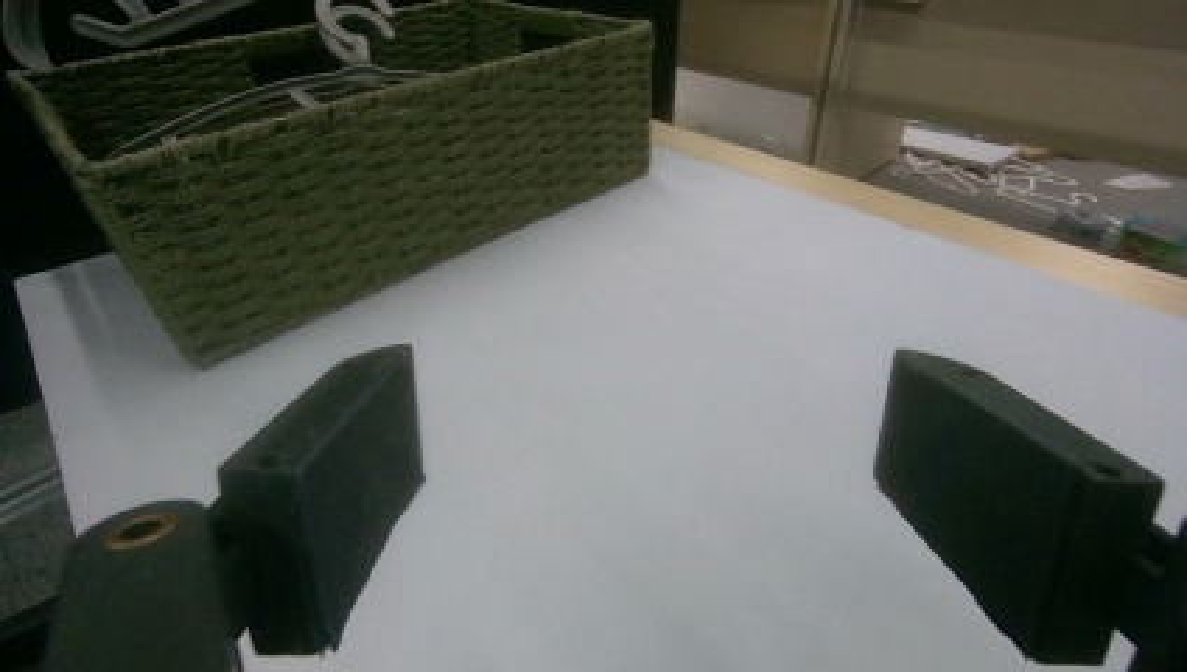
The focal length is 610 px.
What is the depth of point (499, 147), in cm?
41.8
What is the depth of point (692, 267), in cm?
40.9
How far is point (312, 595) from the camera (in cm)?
6.7
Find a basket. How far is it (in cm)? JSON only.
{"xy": [379, 169], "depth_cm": 36.4}
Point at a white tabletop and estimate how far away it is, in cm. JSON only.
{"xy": [673, 323], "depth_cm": 35.9}
